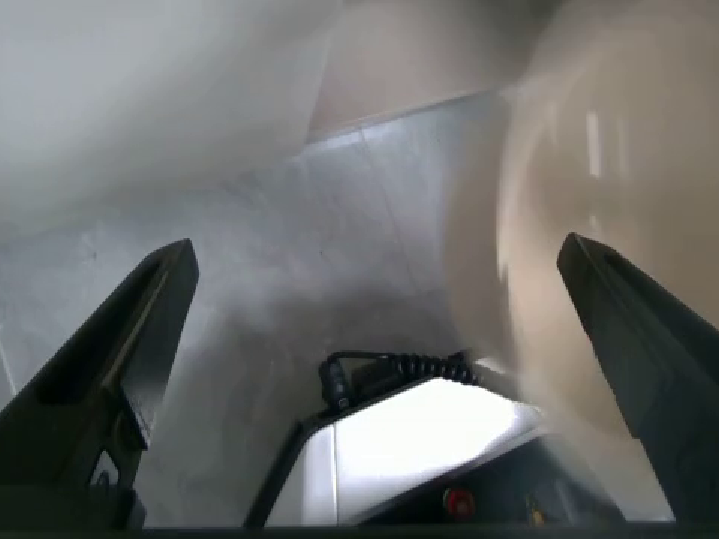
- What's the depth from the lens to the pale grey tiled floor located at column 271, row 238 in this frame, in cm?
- 68.4 cm
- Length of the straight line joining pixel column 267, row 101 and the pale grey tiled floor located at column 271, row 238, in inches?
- 11.2 in
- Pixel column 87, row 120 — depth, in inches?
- 13.3 in
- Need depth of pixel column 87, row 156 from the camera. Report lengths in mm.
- 392 mm
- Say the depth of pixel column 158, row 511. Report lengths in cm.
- 62.2 cm
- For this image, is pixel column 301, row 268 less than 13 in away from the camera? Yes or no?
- no
